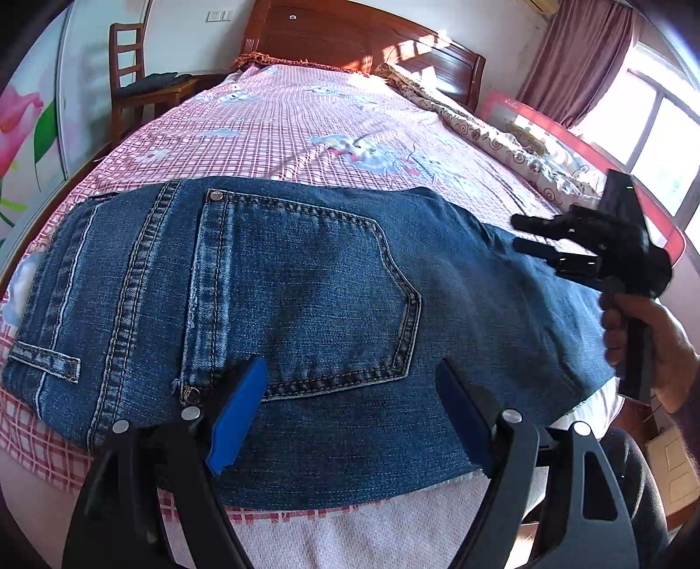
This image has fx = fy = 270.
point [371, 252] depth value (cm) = 16.6
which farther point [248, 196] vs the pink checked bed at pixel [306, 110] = pink checked bed at pixel [306, 110]
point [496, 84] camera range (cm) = 154.7
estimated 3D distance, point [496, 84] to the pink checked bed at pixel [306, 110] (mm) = 2253
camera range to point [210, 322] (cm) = 10.5
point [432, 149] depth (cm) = 51.5
